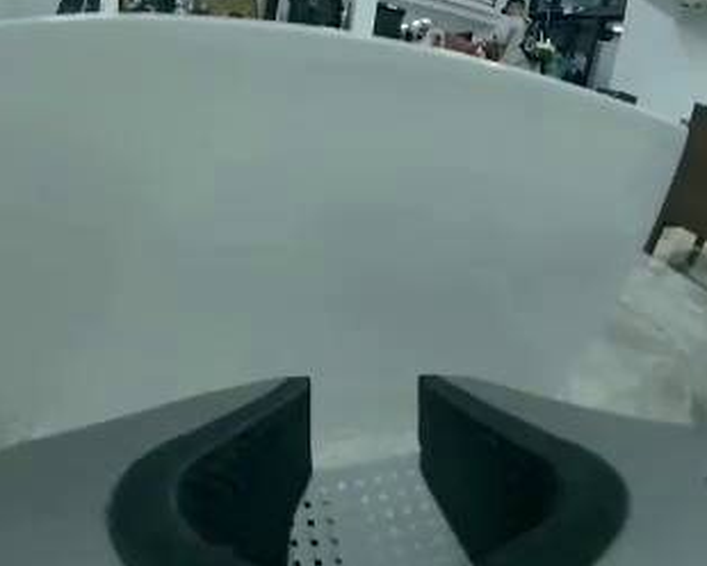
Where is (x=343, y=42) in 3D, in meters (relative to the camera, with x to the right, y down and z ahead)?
(-0.010, -0.191, 0.231)

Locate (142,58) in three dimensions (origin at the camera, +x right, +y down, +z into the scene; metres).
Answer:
(-0.169, -0.166, 0.207)

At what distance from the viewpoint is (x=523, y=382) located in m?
0.610

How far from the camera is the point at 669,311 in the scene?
97.2 centimetres

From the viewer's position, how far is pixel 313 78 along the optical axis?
245mm

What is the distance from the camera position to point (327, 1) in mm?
2766

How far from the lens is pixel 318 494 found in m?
0.491

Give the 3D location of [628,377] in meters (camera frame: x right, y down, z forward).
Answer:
(0.667, 0.265, 0.721)

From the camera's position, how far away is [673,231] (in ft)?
4.138

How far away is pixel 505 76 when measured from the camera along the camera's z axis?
27.1 cm

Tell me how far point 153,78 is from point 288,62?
0.110 metres

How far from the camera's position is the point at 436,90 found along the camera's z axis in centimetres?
26.9

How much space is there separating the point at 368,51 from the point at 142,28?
184 millimetres

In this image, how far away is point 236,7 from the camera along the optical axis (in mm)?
2424
